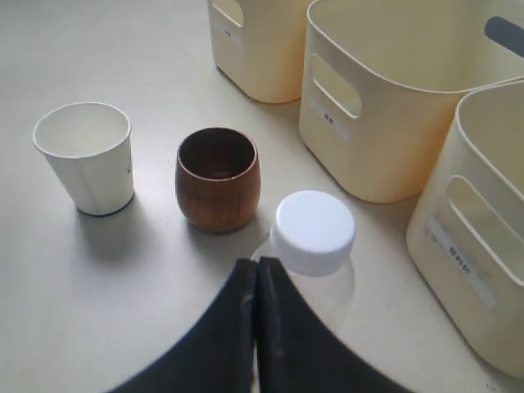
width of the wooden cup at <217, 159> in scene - 7.0 centimeters.
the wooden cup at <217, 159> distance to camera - 36.9 centimeters.
